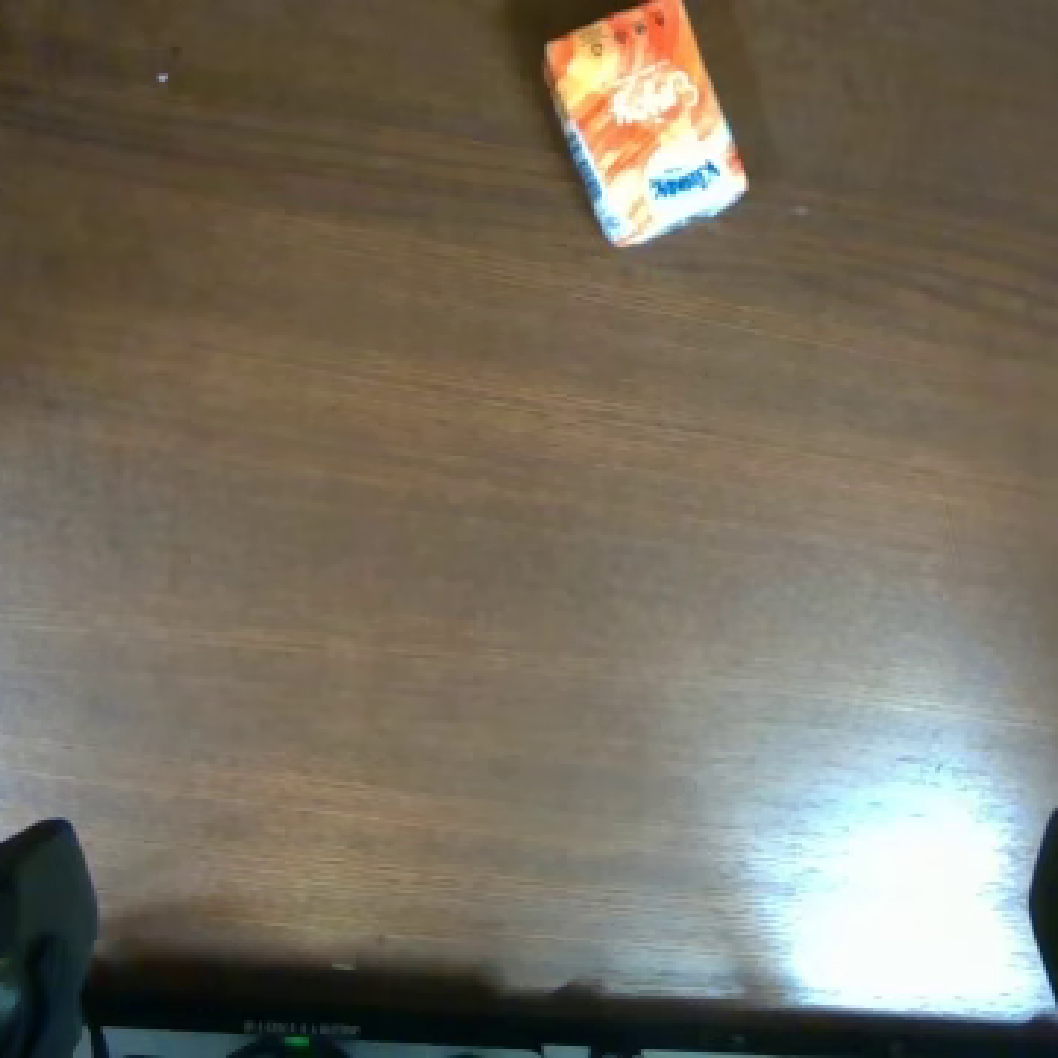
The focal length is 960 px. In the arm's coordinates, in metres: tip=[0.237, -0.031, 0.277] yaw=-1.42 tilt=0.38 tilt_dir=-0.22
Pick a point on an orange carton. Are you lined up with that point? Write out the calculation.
Orange carton: at (630, 83)
Spot straight below the gripper: (460, 542)
Offset right in the image ~ 0.058 m
Offset up in the image ~ 0.168 m
Image right, in the arm's axes = (cos(yaw), sin(yaw)) = (cos(-1.42), sin(-1.42)) = (0.150, -0.989)
Image up, in the arm's axes = (-sin(yaw), cos(yaw)) = (0.989, 0.150)
Move = offset right * image right + offset up * image up = 0.058 * (0.150, -0.989) + 0.168 * (0.989, 0.150) = (0.175, -0.032) m
Goal = tip + move = (0.237, -0.031) + (0.175, -0.032) = (0.412, -0.063) m
Distance to move = sqrt(0.175**2 + (-0.032)**2) = 0.178 m
Lined up (within 0.02 m)? 0.178 >= 0.02, so no
